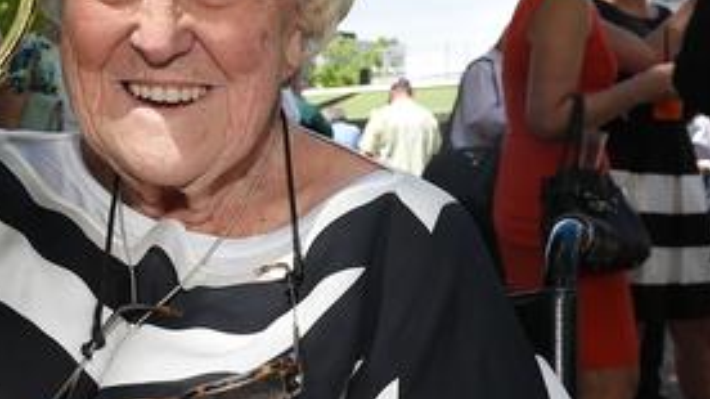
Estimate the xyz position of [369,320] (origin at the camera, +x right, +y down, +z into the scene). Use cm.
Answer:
(2, 15, 190)

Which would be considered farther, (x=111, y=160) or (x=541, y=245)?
(x=541, y=245)

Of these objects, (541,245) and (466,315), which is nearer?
(466,315)

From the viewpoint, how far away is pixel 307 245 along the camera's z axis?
6.42 feet

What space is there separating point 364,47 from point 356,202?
77462 mm

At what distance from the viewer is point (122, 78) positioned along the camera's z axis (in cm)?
192

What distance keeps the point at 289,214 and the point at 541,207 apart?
2.57m

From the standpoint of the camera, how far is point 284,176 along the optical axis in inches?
82.9

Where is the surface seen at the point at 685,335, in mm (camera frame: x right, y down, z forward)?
(1106, 457, 5390)

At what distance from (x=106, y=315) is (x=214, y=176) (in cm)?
22

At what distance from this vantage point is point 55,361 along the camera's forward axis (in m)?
1.88

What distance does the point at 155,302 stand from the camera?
1.94m

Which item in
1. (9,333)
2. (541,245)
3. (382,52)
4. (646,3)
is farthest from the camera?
(382,52)

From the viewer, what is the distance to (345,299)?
6.21ft

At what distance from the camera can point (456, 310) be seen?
6.27 ft

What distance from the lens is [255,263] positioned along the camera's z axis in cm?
197

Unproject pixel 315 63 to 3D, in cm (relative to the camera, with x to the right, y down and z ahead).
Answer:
(-6, -20, 229)

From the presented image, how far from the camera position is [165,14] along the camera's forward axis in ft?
6.15

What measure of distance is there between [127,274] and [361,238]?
31 centimetres

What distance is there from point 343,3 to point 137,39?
0.34 m

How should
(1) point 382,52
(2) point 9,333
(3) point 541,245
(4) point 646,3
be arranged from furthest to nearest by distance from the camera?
1. (1) point 382,52
2. (4) point 646,3
3. (3) point 541,245
4. (2) point 9,333

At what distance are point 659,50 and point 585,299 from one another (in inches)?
46.3
